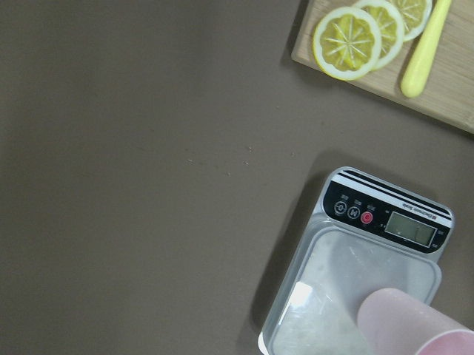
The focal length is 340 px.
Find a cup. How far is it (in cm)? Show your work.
Location: (397, 325)
Edge pixels: (357, 321), (455, 321)
Size in the image = 455 − 357 = 98 px
True size ≈ 8.4 cm
Depth = focal length × true size / size in the image = 340 × 8.4 / 98 = 29.1 cm
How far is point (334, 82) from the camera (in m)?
0.319
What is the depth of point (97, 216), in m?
0.313
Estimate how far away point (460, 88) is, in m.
0.321
